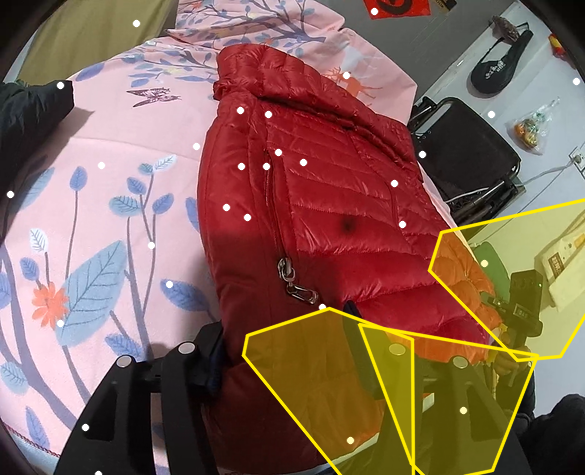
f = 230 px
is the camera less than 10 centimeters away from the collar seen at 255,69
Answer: No.
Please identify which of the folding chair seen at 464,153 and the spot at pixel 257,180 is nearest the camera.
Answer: The spot at pixel 257,180.
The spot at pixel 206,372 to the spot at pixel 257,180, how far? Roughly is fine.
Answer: 12 centimeters.
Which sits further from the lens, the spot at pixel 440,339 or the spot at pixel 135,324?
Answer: The spot at pixel 440,339.
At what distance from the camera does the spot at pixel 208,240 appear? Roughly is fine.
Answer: 11 centimeters.
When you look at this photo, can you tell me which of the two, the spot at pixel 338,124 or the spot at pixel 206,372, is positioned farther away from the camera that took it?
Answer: The spot at pixel 338,124.
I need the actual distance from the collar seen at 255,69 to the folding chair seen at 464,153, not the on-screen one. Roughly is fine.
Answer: 90 centimeters.
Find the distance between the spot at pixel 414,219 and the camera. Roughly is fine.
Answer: 27 centimeters.
